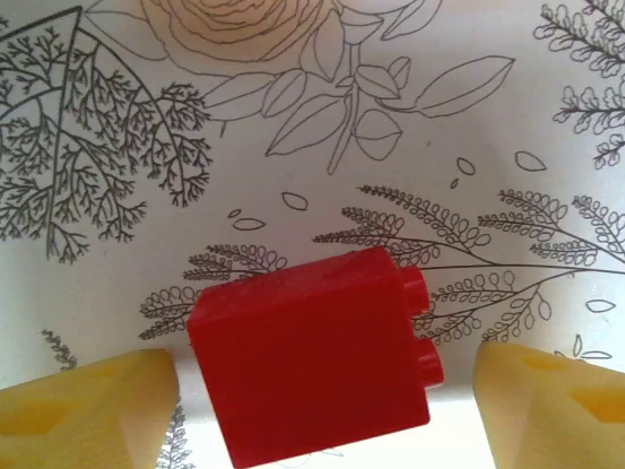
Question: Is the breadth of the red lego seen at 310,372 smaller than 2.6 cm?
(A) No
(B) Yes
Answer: (A)

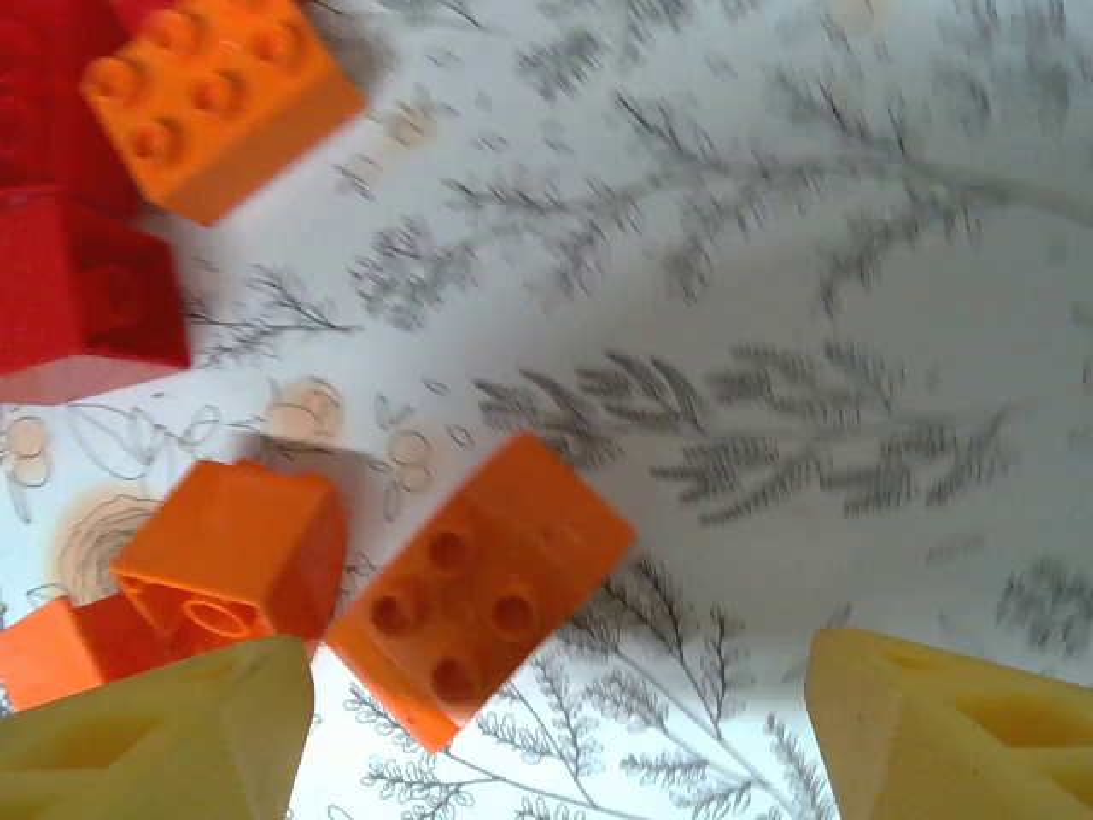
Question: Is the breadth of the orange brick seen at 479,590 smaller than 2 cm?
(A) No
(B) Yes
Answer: (A)

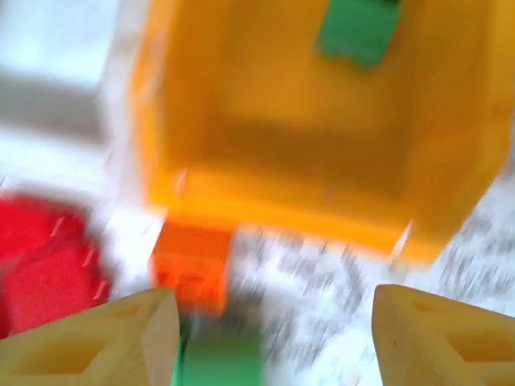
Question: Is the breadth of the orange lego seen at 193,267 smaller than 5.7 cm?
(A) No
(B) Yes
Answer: (B)

